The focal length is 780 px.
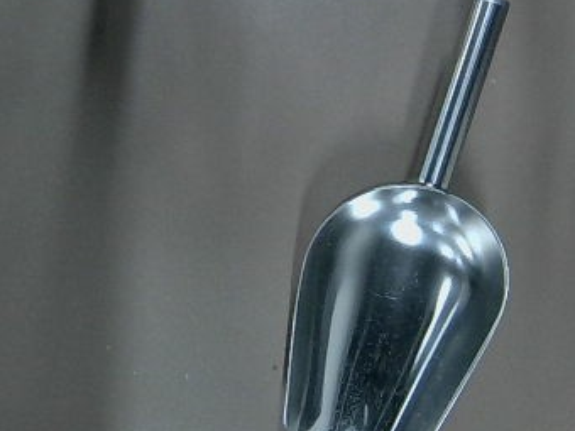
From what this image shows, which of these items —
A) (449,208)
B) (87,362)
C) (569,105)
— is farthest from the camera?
(569,105)

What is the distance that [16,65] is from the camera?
1.308ft

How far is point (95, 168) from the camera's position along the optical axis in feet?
1.323

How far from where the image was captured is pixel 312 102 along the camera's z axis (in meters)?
0.416

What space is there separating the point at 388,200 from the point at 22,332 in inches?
7.79

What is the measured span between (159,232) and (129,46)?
0.100 meters

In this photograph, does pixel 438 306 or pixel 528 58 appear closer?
pixel 438 306

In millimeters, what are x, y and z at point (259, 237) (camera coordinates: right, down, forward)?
(-15, 11, 413)

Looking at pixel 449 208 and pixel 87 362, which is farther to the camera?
pixel 87 362

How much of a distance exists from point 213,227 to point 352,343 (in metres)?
0.092

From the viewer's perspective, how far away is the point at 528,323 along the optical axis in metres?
0.428

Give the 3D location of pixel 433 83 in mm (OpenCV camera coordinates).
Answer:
(78, -71, 422)

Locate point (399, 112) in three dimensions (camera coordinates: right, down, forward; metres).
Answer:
(0.060, -0.055, 0.421)

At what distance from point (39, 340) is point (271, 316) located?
0.121 meters

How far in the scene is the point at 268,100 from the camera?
41.3 cm

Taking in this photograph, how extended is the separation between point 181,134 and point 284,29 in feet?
0.258

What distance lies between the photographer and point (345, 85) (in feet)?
1.370

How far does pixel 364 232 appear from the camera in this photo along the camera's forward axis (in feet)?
1.250

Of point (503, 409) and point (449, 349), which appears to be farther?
point (503, 409)

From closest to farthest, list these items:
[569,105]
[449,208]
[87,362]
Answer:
[449,208] < [87,362] < [569,105]

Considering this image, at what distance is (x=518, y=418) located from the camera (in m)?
0.427

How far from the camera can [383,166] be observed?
420mm

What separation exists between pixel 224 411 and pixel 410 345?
0.101 m
